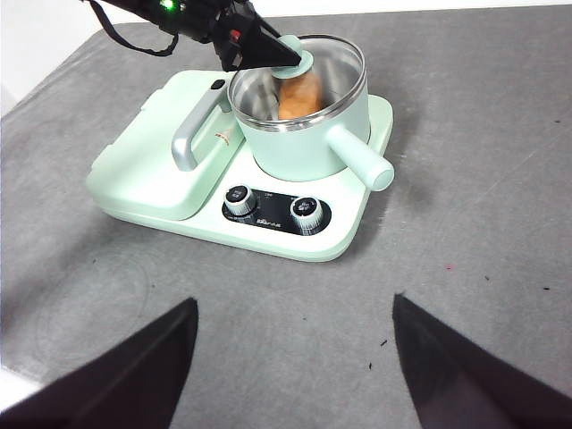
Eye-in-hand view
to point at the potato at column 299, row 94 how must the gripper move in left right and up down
Needs 0.3 in to the right and 1.3 in up to point at the potato at column 299, row 94.
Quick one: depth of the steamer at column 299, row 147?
Roughly 17.1 in from the viewpoint.
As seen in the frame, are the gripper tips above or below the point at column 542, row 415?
In the frame, the gripper tips are above the point at column 542, row 415.
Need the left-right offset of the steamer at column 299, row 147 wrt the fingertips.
Estimate: 0.3 in to the right.
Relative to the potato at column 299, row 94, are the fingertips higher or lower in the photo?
The fingertips are lower in the photo.
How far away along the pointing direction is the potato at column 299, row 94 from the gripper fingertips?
14.0 in or so.
